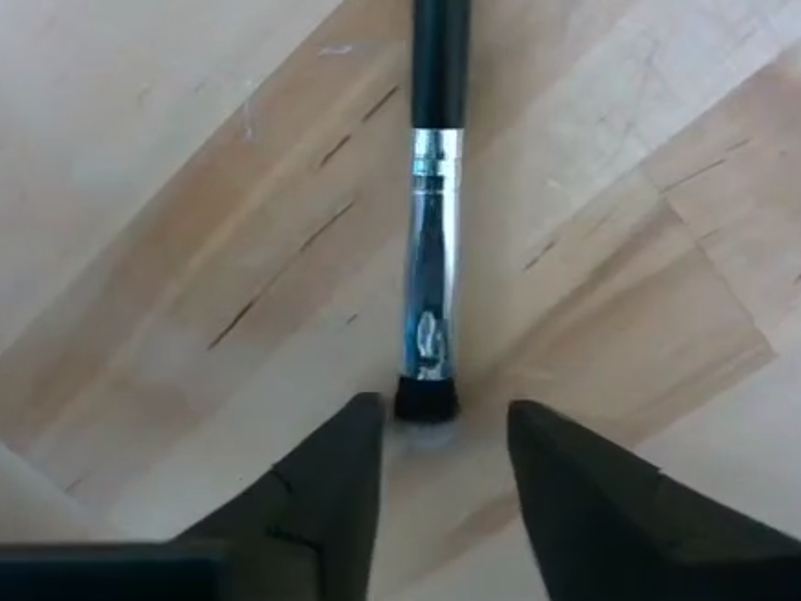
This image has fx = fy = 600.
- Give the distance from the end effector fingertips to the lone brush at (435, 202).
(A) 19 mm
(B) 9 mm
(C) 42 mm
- C
